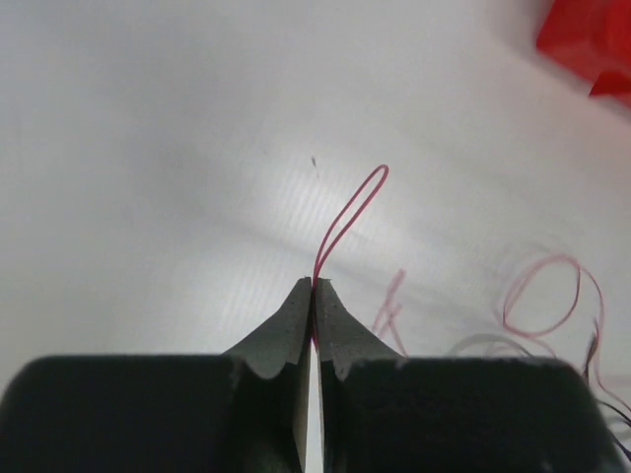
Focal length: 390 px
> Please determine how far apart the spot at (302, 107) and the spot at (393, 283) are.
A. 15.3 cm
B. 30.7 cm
A. 15.3 cm
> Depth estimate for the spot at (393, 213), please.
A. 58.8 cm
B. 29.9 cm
B. 29.9 cm
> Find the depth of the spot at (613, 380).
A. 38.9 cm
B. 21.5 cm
A. 38.9 cm
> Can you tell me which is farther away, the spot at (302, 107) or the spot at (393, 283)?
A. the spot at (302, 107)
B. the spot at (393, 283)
B. the spot at (393, 283)
